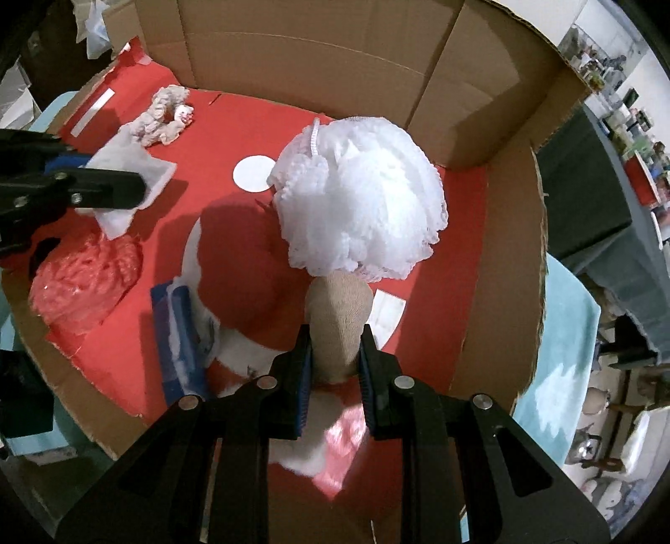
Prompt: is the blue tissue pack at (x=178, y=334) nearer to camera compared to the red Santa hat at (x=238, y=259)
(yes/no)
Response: Yes.

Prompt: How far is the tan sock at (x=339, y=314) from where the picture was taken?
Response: 103 mm.

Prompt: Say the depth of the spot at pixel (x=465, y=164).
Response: 168 mm.

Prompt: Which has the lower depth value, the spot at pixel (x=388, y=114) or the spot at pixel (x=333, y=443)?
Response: The spot at pixel (x=333, y=443).

